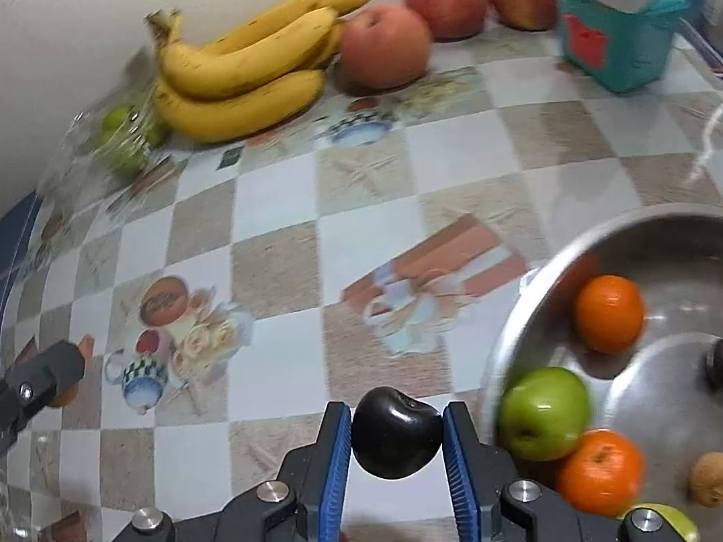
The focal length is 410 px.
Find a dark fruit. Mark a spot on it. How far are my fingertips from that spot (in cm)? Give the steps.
Where the fingertips would meet: at (395, 422), depth ≈ 12.9 cm
Dark fruit: at (395, 430), depth ≈ 11.3 cm
Forward = object depth - fingertip depth = 11.3 - 12.9 = -1.6 cm
Right of the fingertips ≈ 0.0 cm
Down from the fingertips ≈ -0.2 cm
Total distance = sqrt(forward^2 + right^2 + down^2) = sqrt((-1.6)^2 + 0.0^2 + (-0.2)^2) = 1.6 cm
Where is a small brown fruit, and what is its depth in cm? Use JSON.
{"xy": [716, 475], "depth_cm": 13.0}
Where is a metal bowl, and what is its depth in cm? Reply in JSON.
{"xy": [713, 273], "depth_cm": 17.6}
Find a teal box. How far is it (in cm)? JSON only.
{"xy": [619, 48], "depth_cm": 20.5}
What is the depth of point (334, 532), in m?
0.075
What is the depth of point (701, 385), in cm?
16.6
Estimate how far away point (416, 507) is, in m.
0.183
